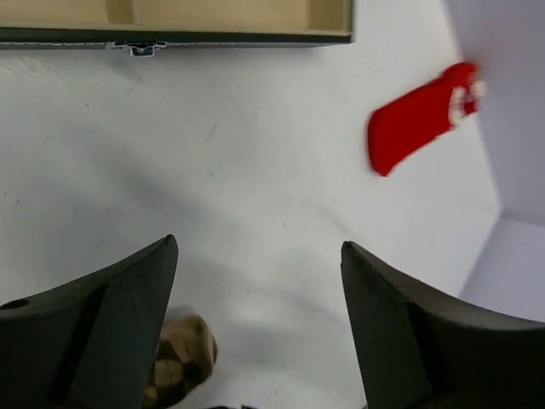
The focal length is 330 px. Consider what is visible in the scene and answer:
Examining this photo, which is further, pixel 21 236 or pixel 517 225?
pixel 517 225

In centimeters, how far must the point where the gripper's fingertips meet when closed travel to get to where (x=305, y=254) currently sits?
24.0

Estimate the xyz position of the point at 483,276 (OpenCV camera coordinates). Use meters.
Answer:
(0.496, 0.163, 0.772)

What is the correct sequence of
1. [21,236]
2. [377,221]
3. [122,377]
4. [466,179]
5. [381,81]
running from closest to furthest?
[122,377] < [21,236] < [381,81] < [377,221] < [466,179]

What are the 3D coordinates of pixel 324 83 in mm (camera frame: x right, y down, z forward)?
(53, -122, 331)

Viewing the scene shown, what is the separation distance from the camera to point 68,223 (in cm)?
22.0

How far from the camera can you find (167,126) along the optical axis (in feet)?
0.804

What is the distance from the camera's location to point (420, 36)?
0.410m

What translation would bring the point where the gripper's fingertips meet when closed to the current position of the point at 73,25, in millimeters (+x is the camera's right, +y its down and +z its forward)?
(-88, -104, 8)

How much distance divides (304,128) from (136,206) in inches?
6.87

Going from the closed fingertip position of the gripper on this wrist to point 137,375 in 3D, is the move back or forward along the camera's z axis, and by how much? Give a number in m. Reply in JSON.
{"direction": "back", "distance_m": 0.041}

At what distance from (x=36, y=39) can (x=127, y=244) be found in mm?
144

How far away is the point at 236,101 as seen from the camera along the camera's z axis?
275mm

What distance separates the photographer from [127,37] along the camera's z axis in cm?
17.1

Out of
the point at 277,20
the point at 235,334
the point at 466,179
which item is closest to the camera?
the point at 277,20

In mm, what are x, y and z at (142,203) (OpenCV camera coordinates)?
(-96, -3, 248)

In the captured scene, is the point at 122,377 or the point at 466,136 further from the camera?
the point at 466,136

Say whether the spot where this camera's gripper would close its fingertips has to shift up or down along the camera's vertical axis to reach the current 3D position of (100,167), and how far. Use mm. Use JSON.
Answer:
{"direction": "up", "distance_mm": 44}

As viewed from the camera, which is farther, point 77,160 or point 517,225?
point 517,225

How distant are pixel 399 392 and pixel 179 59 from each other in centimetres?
23.9

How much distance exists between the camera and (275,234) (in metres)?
0.344

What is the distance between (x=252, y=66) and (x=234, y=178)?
0.310 feet

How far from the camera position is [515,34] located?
0.397 m

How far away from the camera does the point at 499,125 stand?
1.784 feet

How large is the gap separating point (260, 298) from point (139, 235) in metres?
0.155

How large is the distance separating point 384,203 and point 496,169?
351mm

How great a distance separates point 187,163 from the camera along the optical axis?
0.861ft
